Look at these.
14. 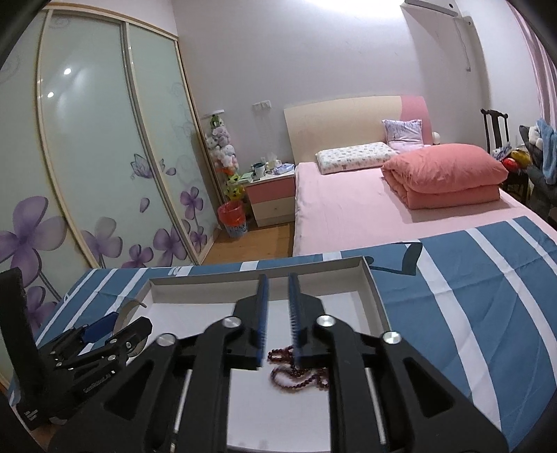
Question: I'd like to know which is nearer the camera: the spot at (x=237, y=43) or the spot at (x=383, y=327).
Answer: The spot at (x=383, y=327) is closer to the camera.

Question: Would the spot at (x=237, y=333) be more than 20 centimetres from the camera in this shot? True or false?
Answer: false

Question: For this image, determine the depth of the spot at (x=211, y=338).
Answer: Depth: 6.3 centimetres.

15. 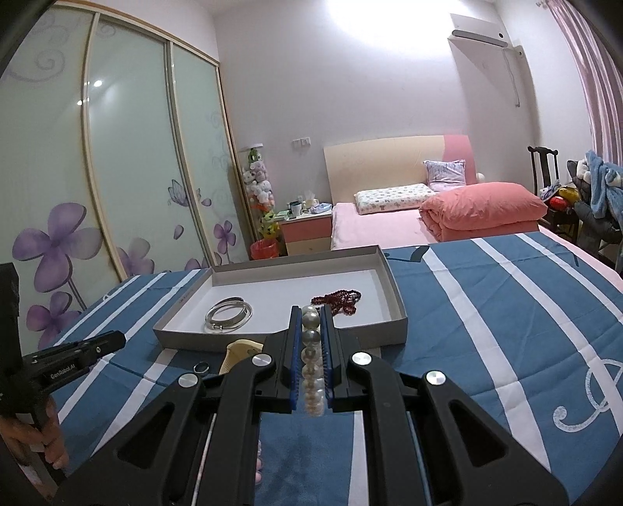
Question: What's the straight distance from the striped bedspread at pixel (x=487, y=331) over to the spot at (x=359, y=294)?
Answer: About 18.3 centimetres.

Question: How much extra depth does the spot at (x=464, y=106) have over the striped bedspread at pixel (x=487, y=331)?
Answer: Just about 153.0 centimetres.

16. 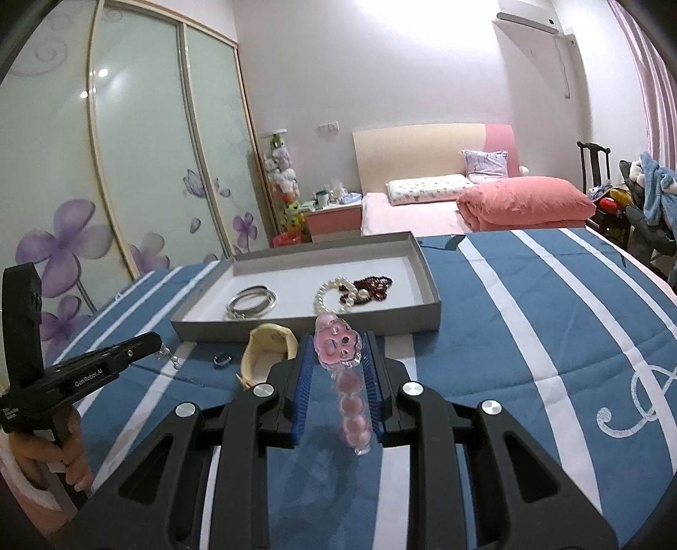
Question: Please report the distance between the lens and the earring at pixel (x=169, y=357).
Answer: That's 27.6 centimetres.

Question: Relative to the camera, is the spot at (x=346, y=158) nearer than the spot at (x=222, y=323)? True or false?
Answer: false

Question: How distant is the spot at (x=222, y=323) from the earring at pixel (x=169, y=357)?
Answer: Around 10.3 centimetres, point to point.

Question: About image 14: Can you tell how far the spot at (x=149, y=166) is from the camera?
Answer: The spot at (x=149, y=166) sits about 129.6 centimetres away.

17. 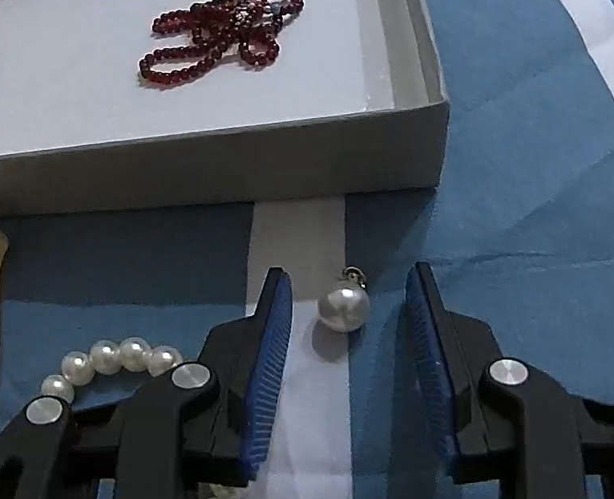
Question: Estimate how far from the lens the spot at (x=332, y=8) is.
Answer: The spot at (x=332, y=8) sits about 19.8 centimetres away.

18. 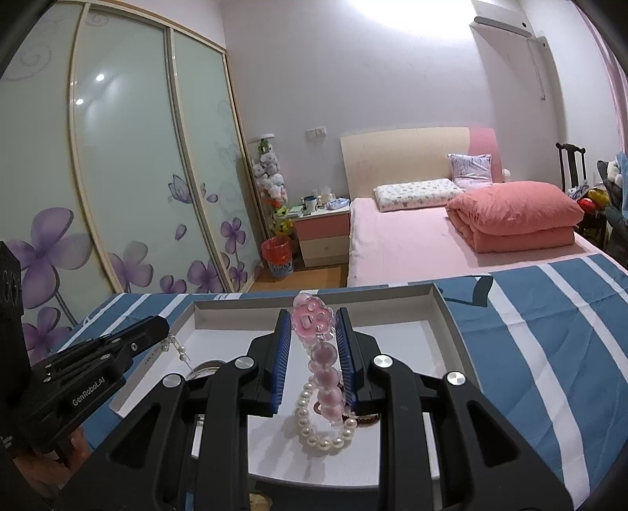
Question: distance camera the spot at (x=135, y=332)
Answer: Around 12.6 centimetres.

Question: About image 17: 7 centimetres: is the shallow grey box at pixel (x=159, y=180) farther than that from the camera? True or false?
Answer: true

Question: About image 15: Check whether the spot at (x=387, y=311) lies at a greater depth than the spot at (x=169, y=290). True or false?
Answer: false

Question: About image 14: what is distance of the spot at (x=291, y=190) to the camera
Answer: Depth: 187.6 centimetres.

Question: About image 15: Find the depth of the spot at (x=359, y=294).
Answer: Its depth is about 33.1 centimetres.

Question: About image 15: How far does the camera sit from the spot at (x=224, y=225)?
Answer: 198.1 centimetres.

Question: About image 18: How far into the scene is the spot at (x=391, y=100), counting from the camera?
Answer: 170.9 centimetres or so.

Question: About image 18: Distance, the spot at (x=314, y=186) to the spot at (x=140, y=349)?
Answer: Somewhere around 214.8 centimetres.

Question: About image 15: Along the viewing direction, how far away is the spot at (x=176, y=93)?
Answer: Looks like 126.5 centimetres.

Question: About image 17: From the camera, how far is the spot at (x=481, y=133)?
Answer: Maybe 15.5 centimetres.

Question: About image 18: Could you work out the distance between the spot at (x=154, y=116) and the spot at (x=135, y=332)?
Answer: I'd say 150.5 centimetres.

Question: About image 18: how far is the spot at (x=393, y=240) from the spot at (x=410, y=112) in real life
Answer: It comes to 134.0 centimetres.

